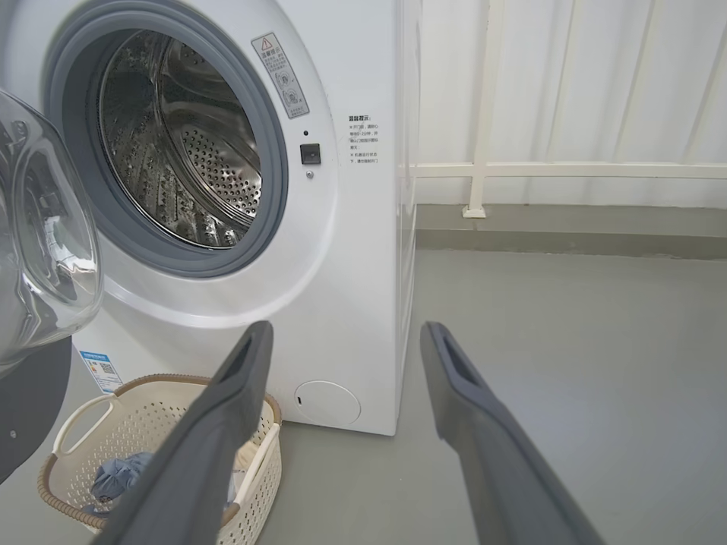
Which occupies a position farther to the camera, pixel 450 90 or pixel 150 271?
pixel 450 90

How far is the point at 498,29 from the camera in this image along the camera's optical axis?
37.53 inches

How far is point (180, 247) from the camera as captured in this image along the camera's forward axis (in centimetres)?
53.0

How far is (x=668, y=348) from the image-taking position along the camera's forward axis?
75.7 cm

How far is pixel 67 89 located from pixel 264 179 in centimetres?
26.4

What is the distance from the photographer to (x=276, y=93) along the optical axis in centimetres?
36.8

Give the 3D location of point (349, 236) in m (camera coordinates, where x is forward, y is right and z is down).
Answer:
(0.414, -0.017, -0.040)

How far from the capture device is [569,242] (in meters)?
1.092

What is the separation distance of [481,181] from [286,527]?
1015 mm

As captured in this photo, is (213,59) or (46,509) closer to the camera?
(213,59)

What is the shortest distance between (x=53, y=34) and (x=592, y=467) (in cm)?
87.8

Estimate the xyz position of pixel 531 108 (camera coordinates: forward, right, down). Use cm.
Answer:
(108.3, 47.0, -46.5)

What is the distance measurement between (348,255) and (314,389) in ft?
0.786

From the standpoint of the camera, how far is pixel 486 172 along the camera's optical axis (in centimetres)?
114.3

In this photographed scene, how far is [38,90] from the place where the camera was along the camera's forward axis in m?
0.399

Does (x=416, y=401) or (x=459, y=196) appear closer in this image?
(x=416, y=401)

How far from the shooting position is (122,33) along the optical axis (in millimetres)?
383

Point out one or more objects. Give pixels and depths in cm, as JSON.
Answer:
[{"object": "basket", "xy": [83, 413], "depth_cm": 47.9}, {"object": "white railing", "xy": [608, 169], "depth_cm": 108.0}, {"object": "round filter cover", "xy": [327, 401], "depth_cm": 56.7}]
